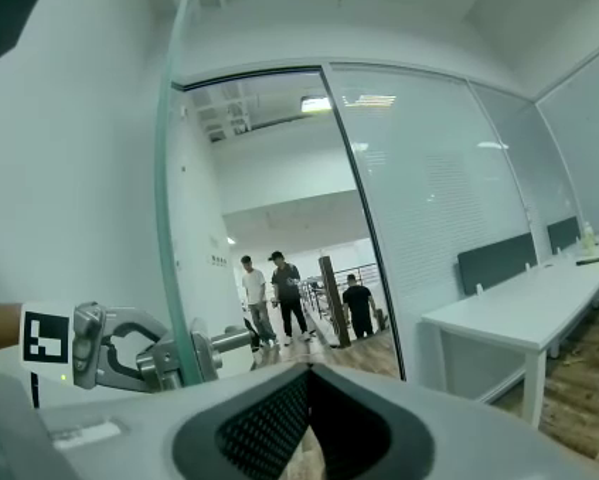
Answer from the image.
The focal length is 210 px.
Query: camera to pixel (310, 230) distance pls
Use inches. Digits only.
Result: 119.1
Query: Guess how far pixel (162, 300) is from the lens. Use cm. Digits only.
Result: 79.9
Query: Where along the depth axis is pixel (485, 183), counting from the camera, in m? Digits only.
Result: 1.020
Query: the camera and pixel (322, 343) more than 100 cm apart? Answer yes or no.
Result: yes
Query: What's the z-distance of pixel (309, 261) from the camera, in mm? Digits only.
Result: 2977
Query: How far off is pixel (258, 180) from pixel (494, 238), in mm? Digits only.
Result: 2506
